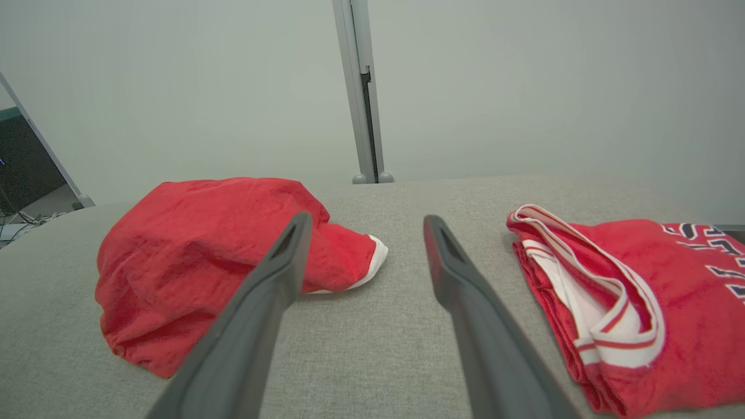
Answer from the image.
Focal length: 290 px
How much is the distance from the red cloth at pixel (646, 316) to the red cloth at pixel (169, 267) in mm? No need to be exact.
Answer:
319
